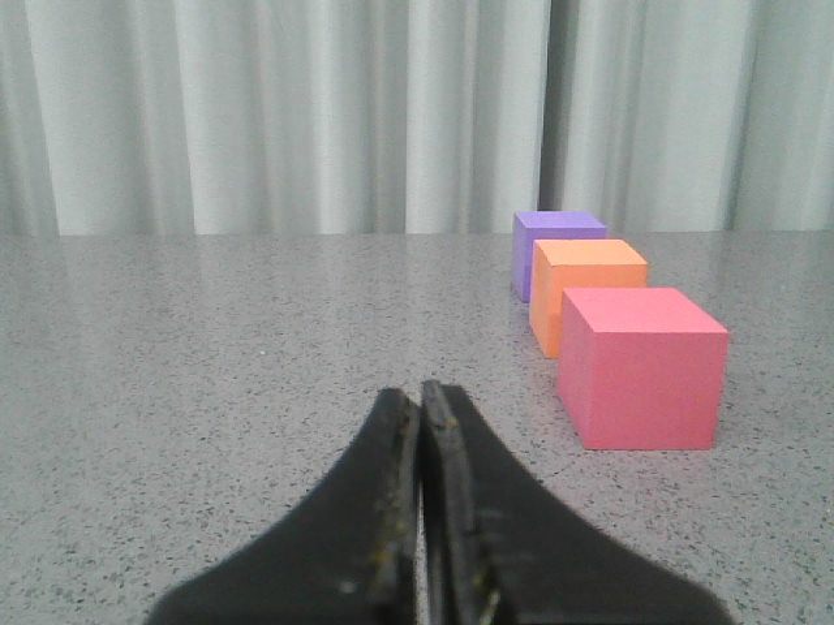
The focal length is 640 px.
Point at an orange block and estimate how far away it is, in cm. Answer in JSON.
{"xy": [580, 261], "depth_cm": 38.5}
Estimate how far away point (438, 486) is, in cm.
9.8
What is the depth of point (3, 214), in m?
0.713
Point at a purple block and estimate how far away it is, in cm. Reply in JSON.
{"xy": [531, 224], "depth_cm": 48.2}
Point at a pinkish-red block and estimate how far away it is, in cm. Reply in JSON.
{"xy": [644, 354], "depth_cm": 28.5}
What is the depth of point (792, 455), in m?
0.295
